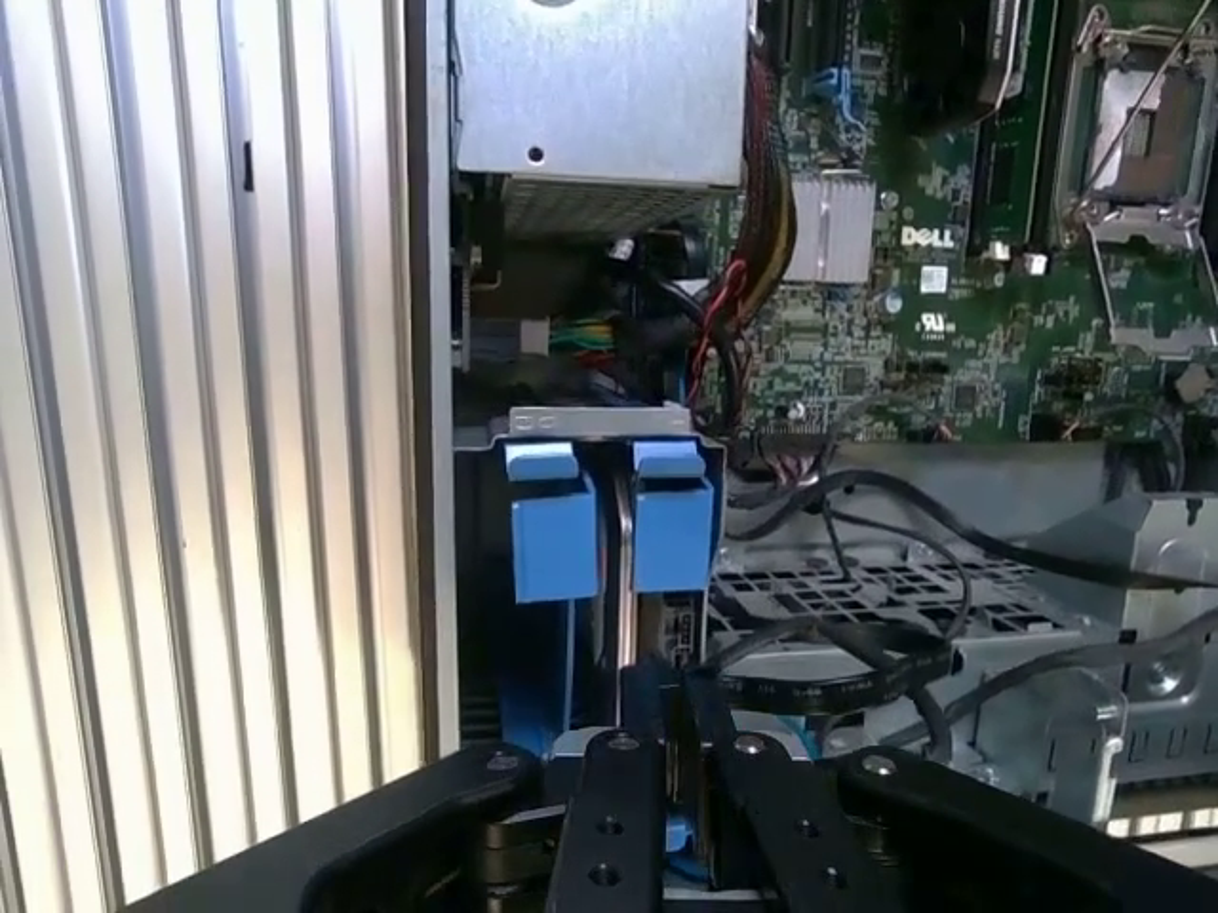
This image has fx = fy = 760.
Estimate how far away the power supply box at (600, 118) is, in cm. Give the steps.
Real span ≈ 6.1 cm
Endpoints: (455, 118), (741, 118)
Span in pixels = 741 - 455 = 286 px
Distance = focal length * real span / span in pixels = 760 * 6.1 / 286 = 16.2 cm
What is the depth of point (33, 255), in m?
0.275
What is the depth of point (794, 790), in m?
0.090
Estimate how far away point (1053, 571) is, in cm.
31.5
